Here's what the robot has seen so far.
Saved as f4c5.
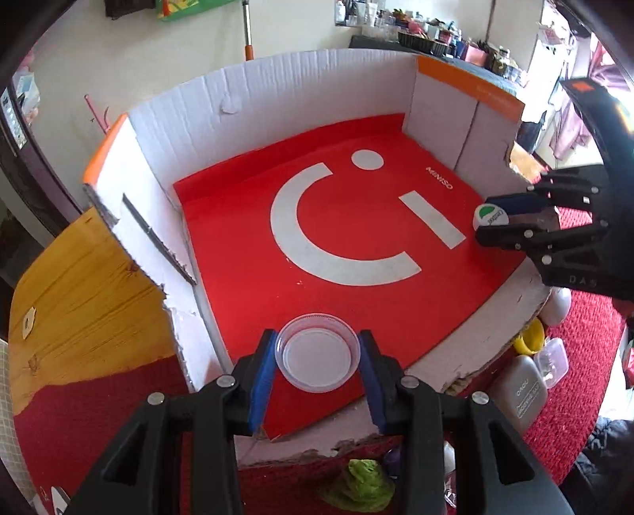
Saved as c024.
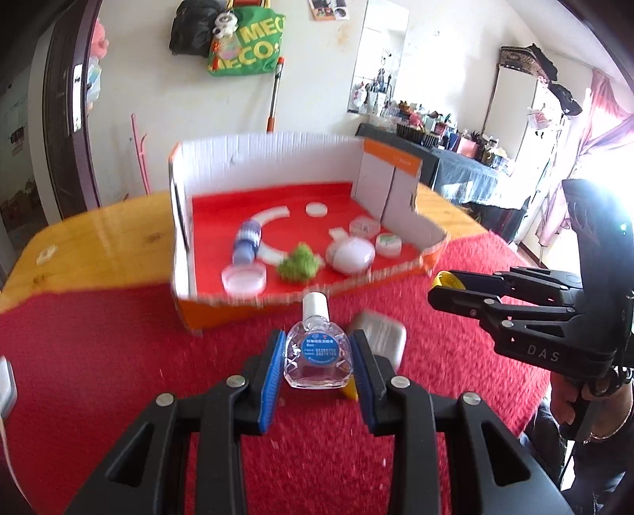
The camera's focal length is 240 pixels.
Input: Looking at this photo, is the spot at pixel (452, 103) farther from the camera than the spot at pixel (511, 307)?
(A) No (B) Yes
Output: B
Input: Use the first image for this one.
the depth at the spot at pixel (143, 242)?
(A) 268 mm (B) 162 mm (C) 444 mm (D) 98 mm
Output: D
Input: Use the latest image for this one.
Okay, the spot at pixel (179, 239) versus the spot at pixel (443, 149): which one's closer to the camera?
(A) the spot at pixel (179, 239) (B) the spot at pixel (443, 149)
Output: A
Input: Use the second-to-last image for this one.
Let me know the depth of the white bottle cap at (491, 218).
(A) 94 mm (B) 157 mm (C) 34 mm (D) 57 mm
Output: B
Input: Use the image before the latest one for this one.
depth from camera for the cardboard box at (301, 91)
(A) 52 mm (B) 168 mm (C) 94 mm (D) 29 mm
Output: B
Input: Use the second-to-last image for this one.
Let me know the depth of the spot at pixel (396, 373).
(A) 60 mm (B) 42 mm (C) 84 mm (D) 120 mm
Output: C
